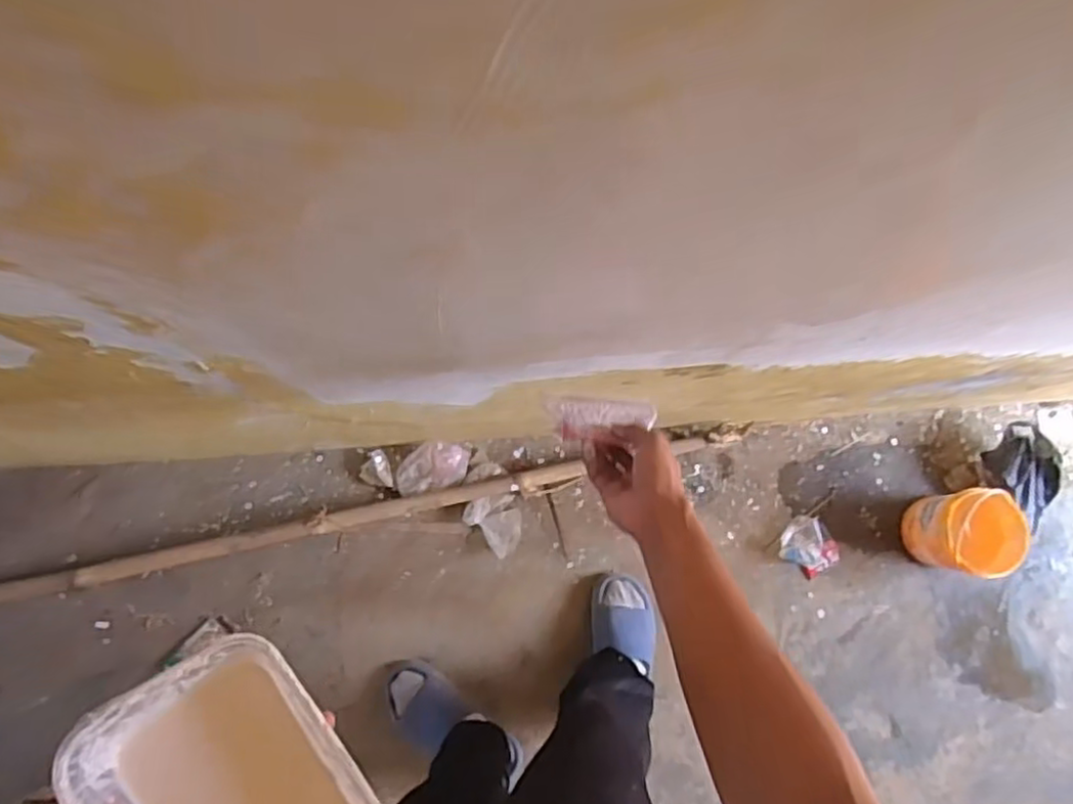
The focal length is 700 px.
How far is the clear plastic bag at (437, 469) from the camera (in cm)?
135.3
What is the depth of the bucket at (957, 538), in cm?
135.5
